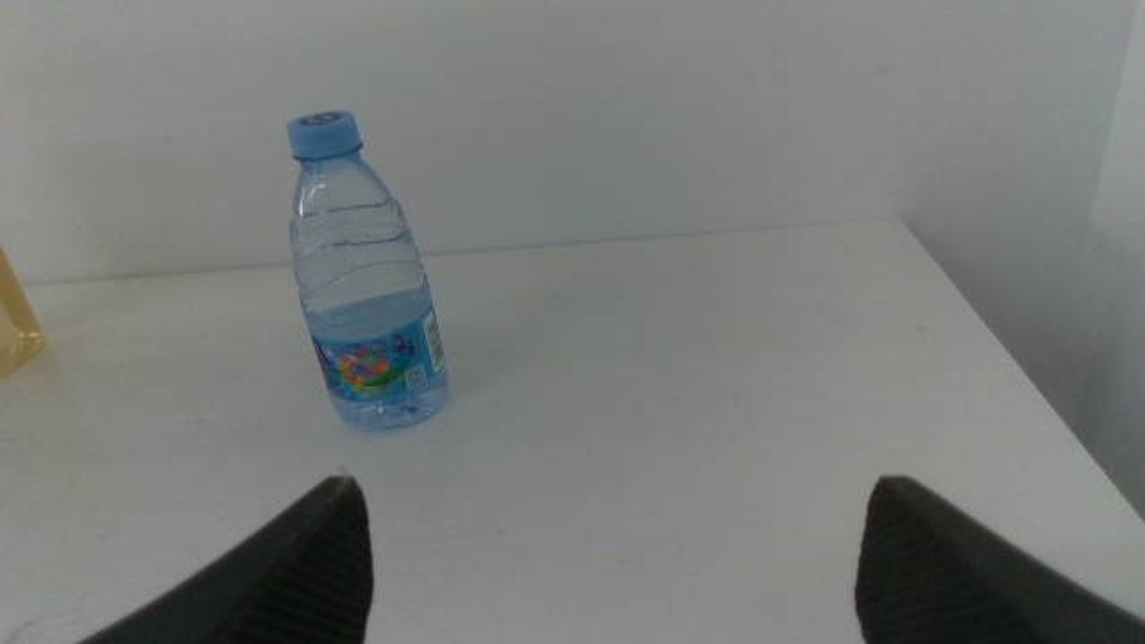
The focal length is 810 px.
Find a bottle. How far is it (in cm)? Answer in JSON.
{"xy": [364, 283], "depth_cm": 41.0}
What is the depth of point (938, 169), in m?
0.615
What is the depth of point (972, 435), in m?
0.401
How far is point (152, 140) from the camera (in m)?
0.627
